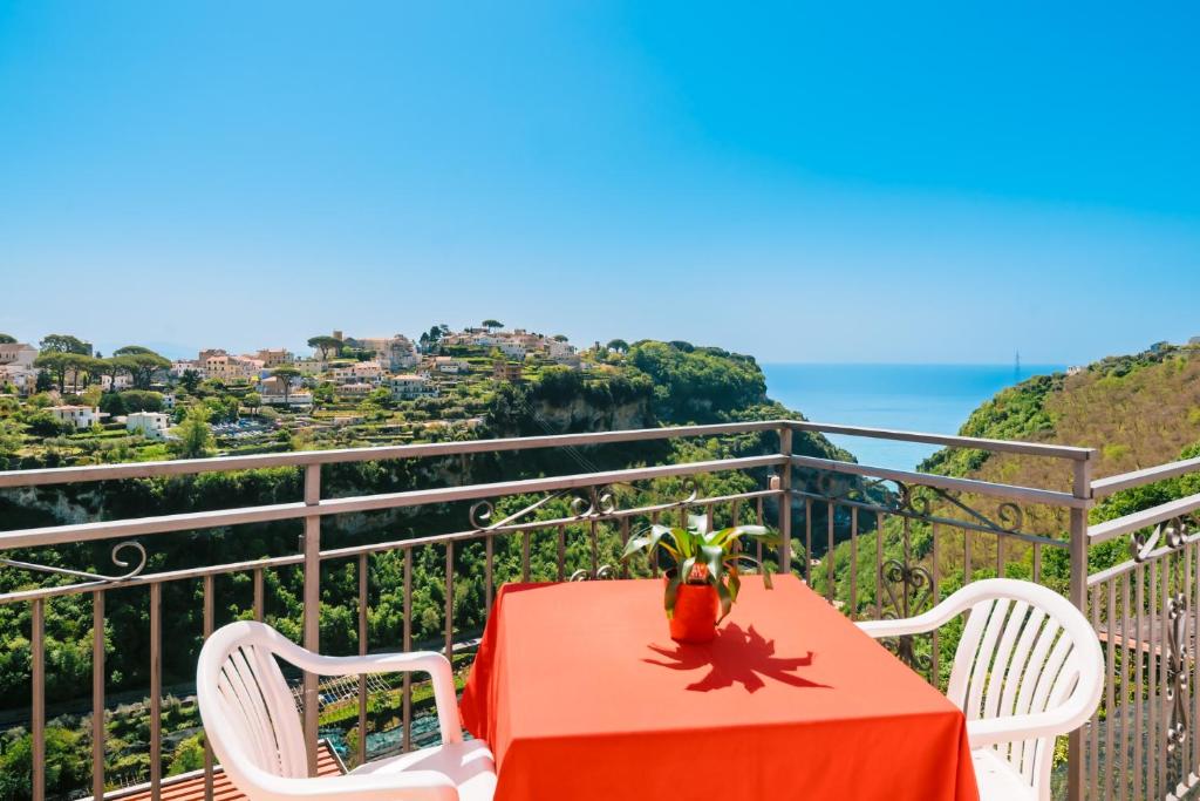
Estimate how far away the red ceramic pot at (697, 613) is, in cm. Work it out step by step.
Edge pixels: (694, 583), (694, 644)
Real span ≈ 12.1 cm
Span in pixels = 644 - 583 = 61 px
Focal length ≈ 680 px
Depth = focal length * real span / span in pixels = 680 * 12.1 / 61 = 134.9 cm
